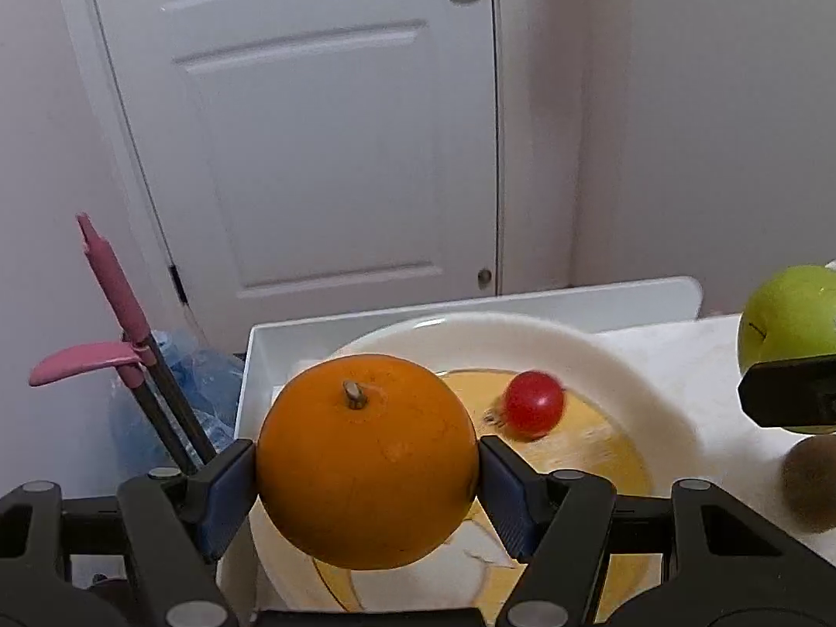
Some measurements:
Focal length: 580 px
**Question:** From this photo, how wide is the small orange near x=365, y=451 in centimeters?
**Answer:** The width across the small orange near x=365, y=451 works out to 5.3 centimetres.

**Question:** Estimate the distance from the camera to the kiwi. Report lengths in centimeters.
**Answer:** Measured from the camera, the kiwi is 19.8 centimetres away.

